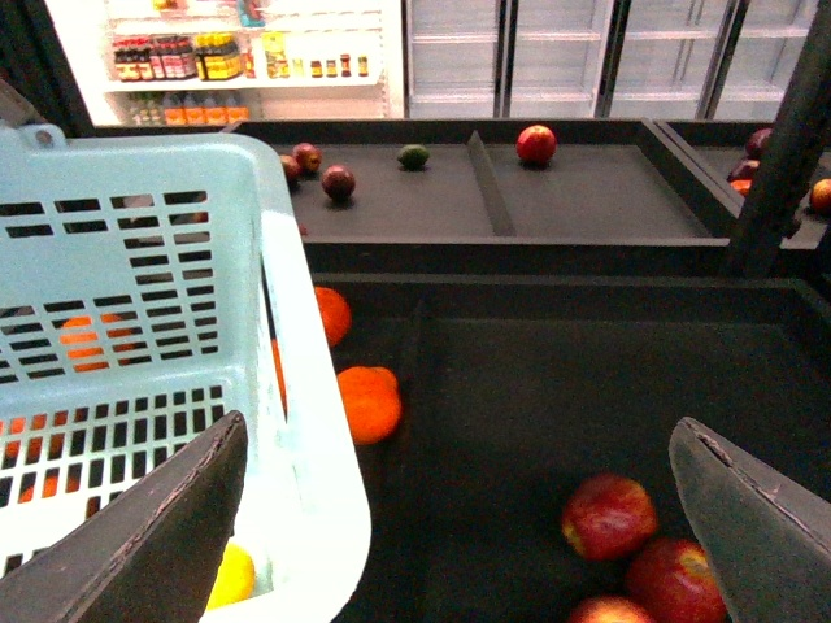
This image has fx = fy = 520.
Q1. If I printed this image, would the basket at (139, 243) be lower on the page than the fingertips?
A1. no

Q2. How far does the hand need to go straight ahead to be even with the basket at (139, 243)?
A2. about 24.9 cm

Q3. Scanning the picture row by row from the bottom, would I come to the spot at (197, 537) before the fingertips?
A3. yes

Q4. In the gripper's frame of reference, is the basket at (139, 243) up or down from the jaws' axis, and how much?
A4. down by 6.1 cm

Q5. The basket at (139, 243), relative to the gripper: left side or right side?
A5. left

